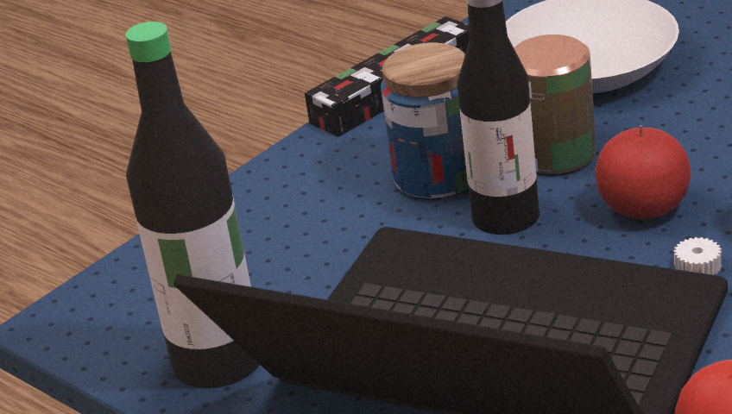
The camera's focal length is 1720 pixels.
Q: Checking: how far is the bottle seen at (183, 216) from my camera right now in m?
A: Approximately 1.28 m.
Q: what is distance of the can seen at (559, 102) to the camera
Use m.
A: Approximately 1.52 m.
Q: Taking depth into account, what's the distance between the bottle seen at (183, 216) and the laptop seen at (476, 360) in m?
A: Approximately 0.26 m.
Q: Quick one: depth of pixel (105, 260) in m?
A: Approximately 1.54 m.
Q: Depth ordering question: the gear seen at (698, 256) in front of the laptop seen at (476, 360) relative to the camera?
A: No.
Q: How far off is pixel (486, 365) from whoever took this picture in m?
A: Approximately 1.16 m.
